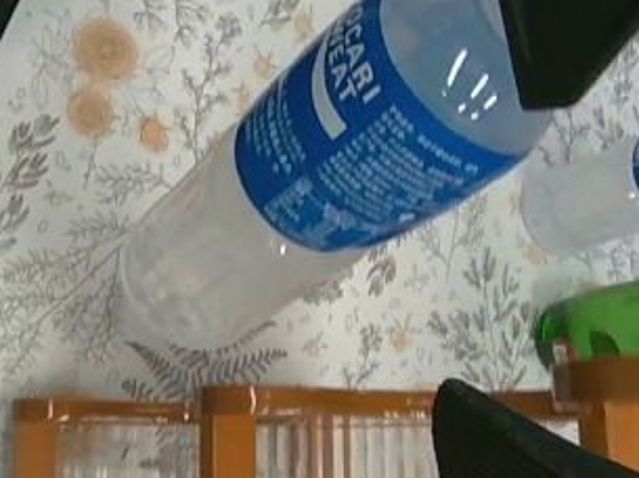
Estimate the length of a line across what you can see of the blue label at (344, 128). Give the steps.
True size ≈ 5.5 cm
Edges: (296, 65), (417, 223)
Size in the image = √((417 - 296)² + (223 - 65)²) = 199 px
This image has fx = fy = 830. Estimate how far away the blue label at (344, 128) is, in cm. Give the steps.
Depth = focal length · true size / size in the image = 830 · 5.5 / 199 = 22.9 cm
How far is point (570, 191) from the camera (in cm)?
56.0
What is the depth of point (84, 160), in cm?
46.4
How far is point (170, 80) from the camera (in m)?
0.496
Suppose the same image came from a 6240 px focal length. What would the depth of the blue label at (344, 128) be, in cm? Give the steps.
Depth = focal length · true size / size in the image = 6240 · 5.5 / 199 = 172.5 cm
